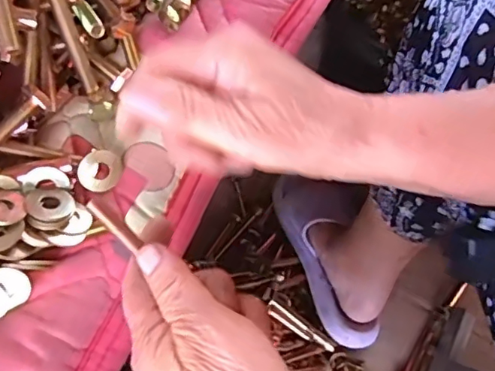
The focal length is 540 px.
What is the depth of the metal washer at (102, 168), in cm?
31.2
